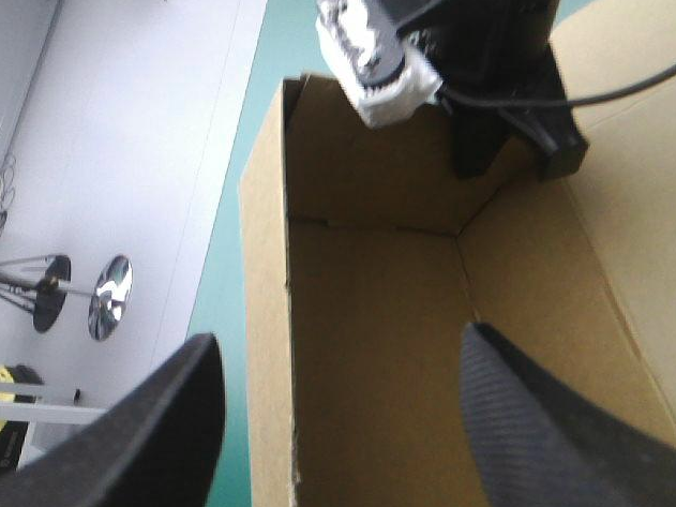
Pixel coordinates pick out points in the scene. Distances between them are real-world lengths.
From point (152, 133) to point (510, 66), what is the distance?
3017 millimetres

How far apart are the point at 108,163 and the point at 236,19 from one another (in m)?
1.245

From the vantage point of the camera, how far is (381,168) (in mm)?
325

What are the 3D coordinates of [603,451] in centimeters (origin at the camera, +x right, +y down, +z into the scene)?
(3.4, 2.6, 7.1)

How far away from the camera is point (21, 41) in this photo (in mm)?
3840

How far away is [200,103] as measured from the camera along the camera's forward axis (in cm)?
270.9

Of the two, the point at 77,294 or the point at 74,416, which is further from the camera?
the point at 77,294

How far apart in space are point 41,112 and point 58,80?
294 millimetres

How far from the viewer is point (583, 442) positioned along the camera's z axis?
0.073 m

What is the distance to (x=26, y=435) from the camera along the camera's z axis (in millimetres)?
2811

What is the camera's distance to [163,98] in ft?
9.777

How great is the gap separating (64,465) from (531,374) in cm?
7.3

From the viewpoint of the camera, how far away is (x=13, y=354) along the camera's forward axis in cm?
356.6

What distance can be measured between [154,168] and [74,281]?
35.61 inches

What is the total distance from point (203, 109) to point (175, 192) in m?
0.446

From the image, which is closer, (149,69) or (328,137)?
(328,137)

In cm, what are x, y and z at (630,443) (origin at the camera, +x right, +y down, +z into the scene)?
(3.9, 2.5, 7.3)

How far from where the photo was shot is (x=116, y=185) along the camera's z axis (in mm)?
3125

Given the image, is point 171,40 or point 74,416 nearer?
point 74,416

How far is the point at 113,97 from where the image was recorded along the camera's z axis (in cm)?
345.3

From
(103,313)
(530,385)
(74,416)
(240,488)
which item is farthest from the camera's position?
(103,313)

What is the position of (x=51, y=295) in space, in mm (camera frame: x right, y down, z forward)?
(-1832, 266, 3430)

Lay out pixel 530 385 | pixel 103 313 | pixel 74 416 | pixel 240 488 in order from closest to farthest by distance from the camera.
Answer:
1. pixel 530 385
2. pixel 240 488
3. pixel 74 416
4. pixel 103 313
